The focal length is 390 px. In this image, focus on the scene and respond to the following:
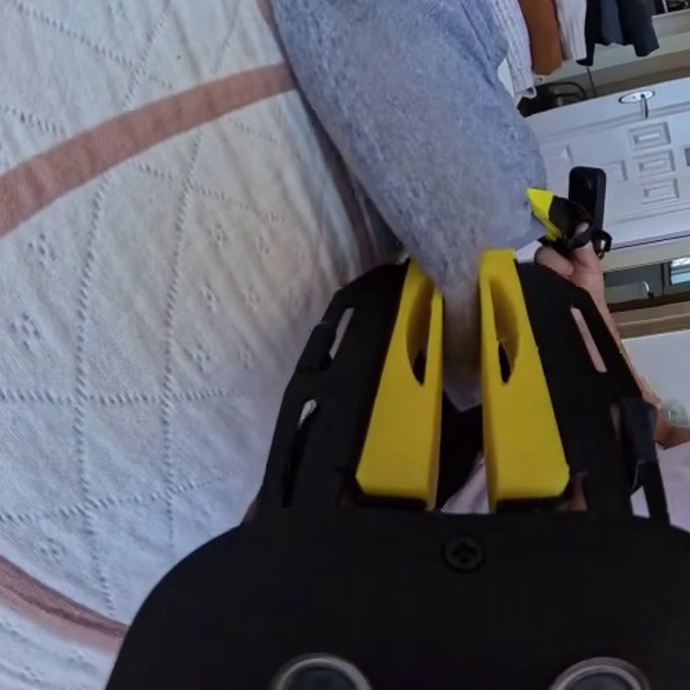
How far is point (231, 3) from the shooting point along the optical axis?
113mm

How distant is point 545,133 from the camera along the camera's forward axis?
175.0 centimetres

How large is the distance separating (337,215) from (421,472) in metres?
0.134

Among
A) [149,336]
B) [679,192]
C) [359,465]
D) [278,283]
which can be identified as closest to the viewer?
[359,465]

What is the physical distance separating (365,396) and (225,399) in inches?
2.60

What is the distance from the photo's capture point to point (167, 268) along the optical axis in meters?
0.111

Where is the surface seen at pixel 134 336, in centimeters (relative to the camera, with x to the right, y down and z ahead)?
(-5.9, 0.0, 10.3)

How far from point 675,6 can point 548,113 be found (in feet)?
7.565

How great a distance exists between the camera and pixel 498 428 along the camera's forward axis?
7.2 cm

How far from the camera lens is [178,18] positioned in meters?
0.098

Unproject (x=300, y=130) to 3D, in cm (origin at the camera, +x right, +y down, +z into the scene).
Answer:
(-2.3, -8.9, 15.0)

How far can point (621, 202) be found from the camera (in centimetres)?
175.1

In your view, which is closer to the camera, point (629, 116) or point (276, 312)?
point (276, 312)

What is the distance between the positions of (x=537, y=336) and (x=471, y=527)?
0.164 ft

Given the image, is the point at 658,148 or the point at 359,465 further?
the point at 658,148

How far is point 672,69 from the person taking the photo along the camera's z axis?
1.910 meters

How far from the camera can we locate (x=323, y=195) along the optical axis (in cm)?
16.5

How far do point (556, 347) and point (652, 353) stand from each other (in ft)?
5.228

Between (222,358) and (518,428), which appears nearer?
(518,428)

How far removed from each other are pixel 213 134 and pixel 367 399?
101 mm

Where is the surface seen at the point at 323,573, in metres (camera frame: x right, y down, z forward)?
(-0.005, 0.034, 0.055)

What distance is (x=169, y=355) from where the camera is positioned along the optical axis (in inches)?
4.44

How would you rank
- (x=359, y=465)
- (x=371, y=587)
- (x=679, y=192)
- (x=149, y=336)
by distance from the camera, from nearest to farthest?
(x=371, y=587) → (x=359, y=465) → (x=149, y=336) → (x=679, y=192)
